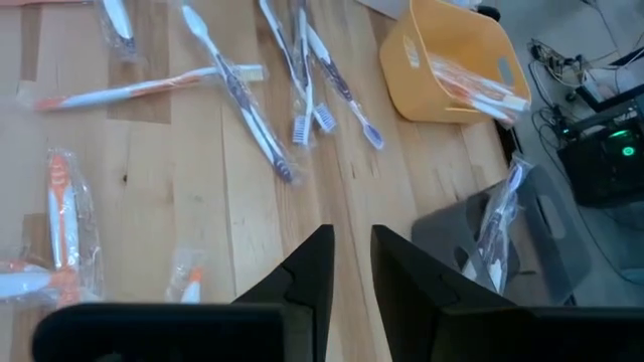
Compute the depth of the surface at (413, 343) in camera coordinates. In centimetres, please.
7.0 cm
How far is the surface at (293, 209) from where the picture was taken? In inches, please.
12.0 in
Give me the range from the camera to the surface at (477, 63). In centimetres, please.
50.3 cm
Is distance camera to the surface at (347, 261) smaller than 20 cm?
no
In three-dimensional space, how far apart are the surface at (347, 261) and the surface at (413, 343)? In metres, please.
0.251 m
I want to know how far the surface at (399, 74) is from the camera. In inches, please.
15.7 in
